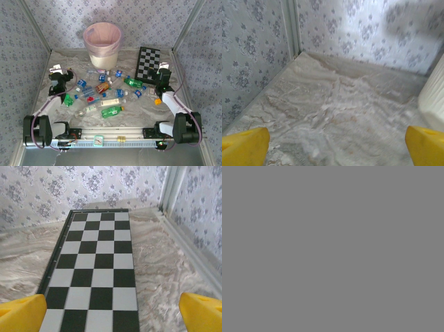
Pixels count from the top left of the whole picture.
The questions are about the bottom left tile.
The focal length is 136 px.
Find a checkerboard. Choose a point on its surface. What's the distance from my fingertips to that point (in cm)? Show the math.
Where the fingertips would meet: at (112, 300), depth ≈ 9.3 cm
Checkerboard: at (100, 256), depth ≈ 29.1 cm
Ahead = object depth − fingertip depth = 29.1 − 9.3 = 19.8 cm
Right of the fingertips ≈ -2.4 cm
Down from the fingertips ≈ -2.1 cm
Distance = √(ahead² + right² + down²) = √(19.8² + (-2.4)² + (-2.1)²) = 20.1 cm
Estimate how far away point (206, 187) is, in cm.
34.2
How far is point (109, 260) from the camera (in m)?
0.282
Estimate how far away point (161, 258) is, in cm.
32.9
